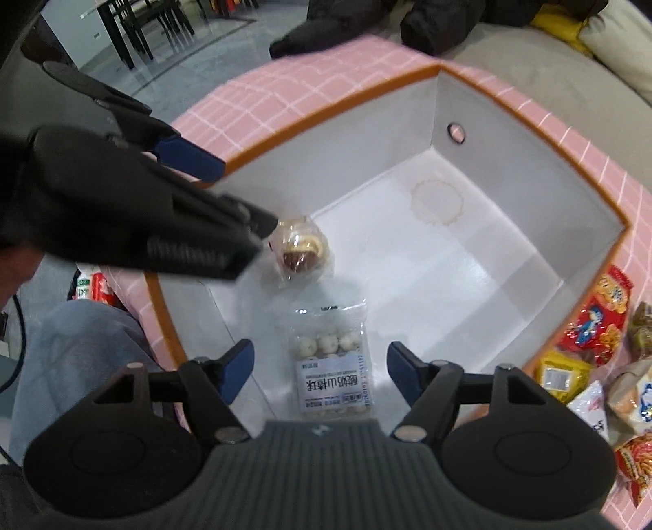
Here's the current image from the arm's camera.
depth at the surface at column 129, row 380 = 7.4 cm
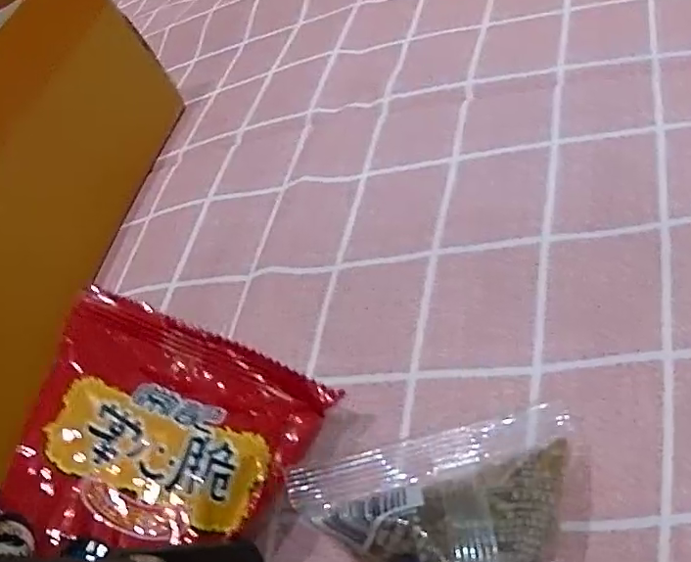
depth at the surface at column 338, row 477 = 15.5 cm
